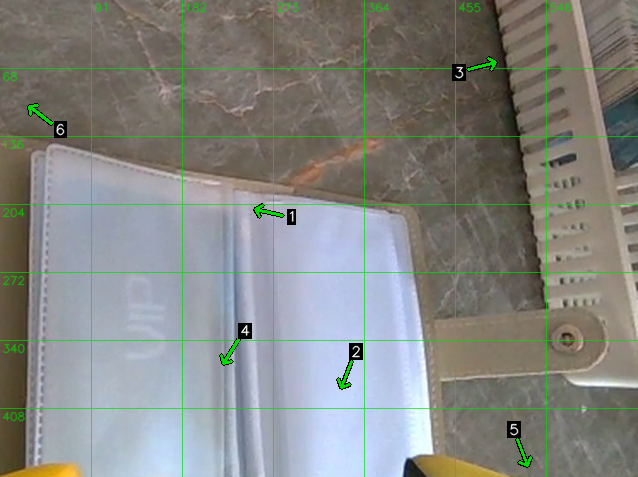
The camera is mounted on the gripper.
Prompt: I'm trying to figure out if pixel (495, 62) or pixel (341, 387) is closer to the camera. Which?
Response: pixel (341, 387)

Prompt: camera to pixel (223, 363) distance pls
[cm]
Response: 17.5 centimeters

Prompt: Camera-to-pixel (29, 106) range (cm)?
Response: 16.3 centimeters

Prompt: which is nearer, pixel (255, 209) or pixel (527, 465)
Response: pixel (255, 209)

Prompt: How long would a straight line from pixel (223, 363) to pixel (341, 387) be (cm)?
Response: 4.2 centimeters

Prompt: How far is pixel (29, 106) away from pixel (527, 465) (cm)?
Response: 22.1 centimeters

